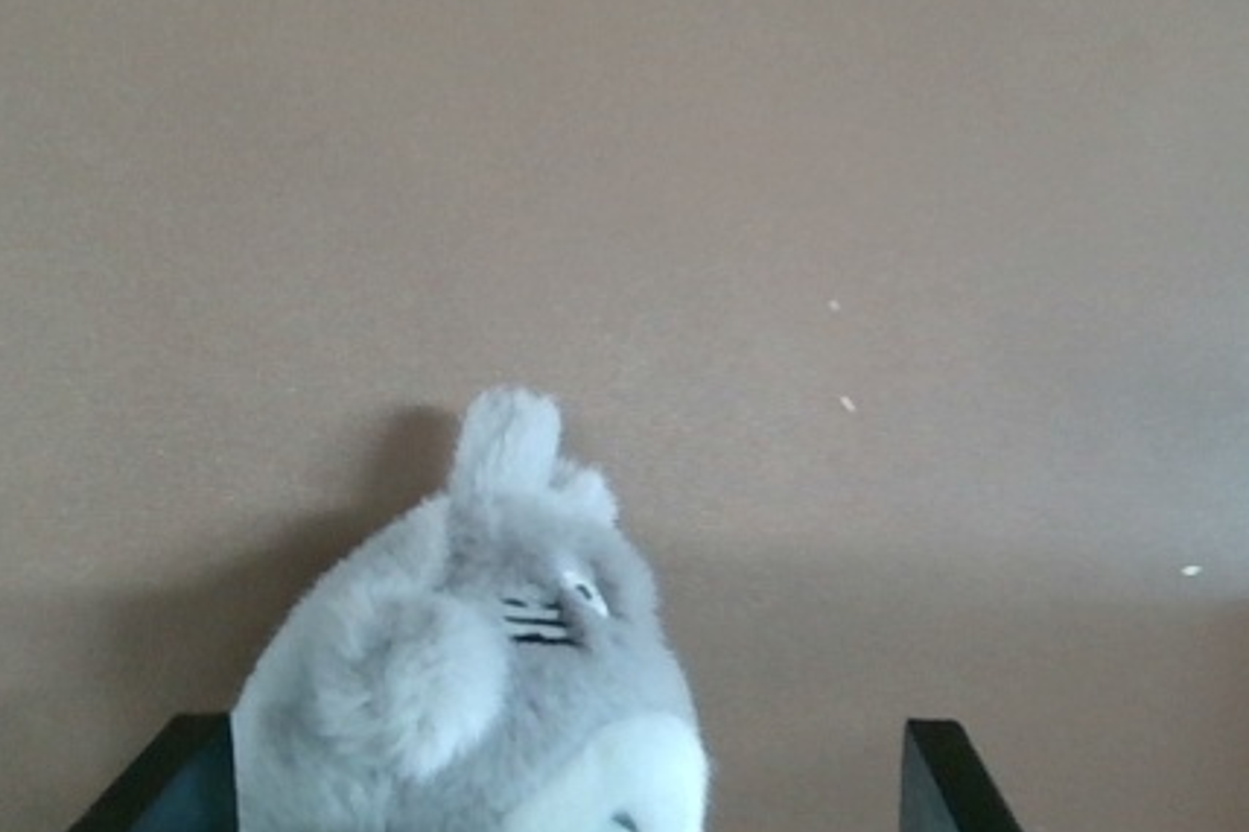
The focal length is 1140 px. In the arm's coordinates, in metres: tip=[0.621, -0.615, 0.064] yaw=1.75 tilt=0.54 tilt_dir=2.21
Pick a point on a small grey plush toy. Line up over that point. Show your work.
Small grey plush toy: pixel (471, 766)
Where the gripper would land: (568, 784)
Gap right in the image ≈ -0.016 m
Gap up in the image ≈ 0.006 m
Image right, in the arm's axes = (cos(yaw), sin(yaw)) = (cos(1.75), sin(1.75)) = (-0.178, 0.984)
Image up, in the arm's axes = (-sin(yaw), cos(yaw)) = (-0.984, -0.178)
Move = gap right × image right + gap up × image up = -0.016 × (-0.178, 0.984) + 0.006 × (-0.984, -0.178) = (-0.003, -0.017) m
Target = tip + move = (0.621, -0.615) + (-0.003, -0.017) = (0.618, -0.632) m
Length of the move = √((-0.003)² + (-0.017)²) = 0.017 m
Lined up before moving (within 0.02 m)? 0.017 < 0.02, so yes
